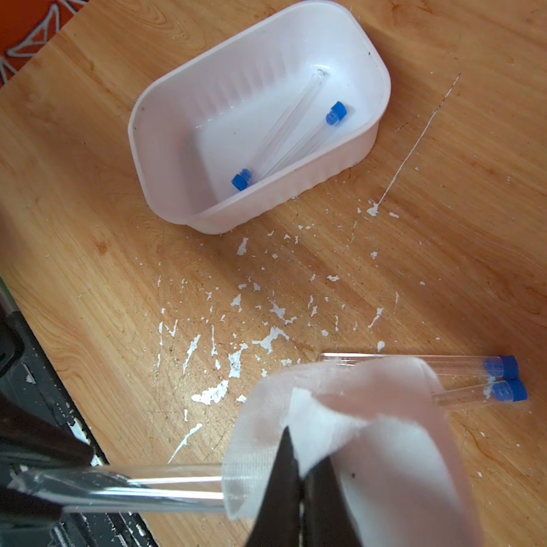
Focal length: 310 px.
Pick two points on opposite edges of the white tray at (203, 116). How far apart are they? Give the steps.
Real size: about 24.7 cm
Edge pixels: (140, 182), (378, 55)
Size in the image = sqrt((378 - 140)^2 + (182 - 55)^2) = 270 px
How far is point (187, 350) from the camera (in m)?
0.310
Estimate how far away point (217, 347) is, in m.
0.305
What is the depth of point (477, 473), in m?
0.240
